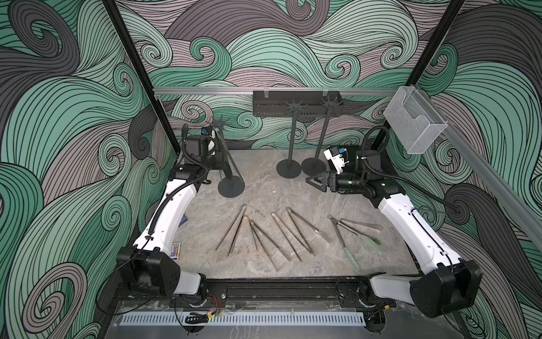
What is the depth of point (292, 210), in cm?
97.3
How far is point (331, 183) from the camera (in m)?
0.74
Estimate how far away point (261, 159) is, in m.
1.20
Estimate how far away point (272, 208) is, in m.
0.99
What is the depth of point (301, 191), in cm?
106.1
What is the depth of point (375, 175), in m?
0.59
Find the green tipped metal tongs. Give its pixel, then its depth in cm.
(370, 243), 86.4 cm
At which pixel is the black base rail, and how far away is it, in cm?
(338, 293), 75.1 cm
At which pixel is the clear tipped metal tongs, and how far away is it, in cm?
(357, 223), 93.9 cm
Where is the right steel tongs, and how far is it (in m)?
(275, 221), 0.942 m
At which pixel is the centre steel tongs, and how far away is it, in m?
(261, 238), 0.896 m
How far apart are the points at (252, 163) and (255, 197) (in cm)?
23.3
